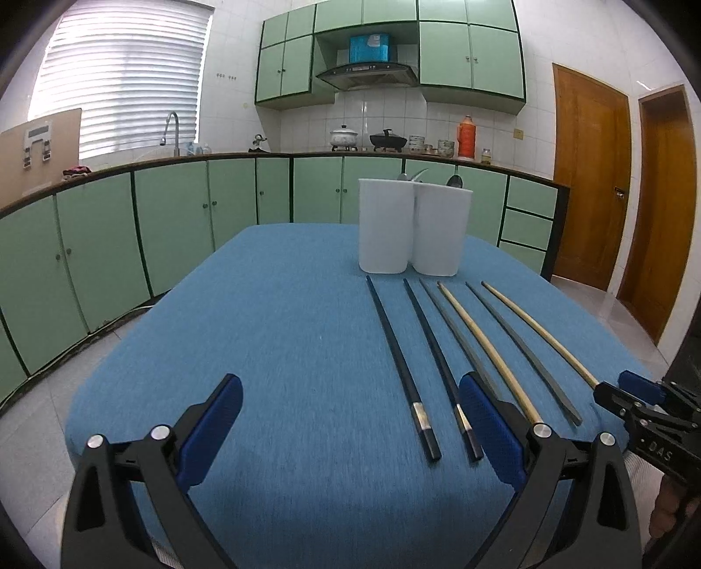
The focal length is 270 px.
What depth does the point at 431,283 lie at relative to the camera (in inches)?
13.11

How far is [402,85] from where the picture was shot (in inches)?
69.55

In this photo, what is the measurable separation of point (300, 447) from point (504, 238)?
1.868m

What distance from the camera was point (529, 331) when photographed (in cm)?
23.9

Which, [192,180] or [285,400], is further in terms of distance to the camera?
[192,180]

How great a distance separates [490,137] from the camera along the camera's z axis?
171.0 centimetres

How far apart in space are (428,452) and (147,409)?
17.8cm

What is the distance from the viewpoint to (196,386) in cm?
15.8

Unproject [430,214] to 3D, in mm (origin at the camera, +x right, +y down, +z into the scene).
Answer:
(98, -104, 313)

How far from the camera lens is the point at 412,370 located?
188mm

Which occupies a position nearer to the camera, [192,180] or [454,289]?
[454,289]

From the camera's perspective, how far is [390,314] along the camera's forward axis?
0.260m

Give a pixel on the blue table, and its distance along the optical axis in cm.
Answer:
(272,333), 22.2 cm

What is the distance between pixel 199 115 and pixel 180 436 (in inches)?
92.25

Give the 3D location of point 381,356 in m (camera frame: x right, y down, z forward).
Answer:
(0.023, 0.045, 0.202)

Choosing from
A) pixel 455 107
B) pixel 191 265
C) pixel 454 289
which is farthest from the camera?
pixel 455 107

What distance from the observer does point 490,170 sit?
1436mm

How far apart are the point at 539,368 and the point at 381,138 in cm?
205.0
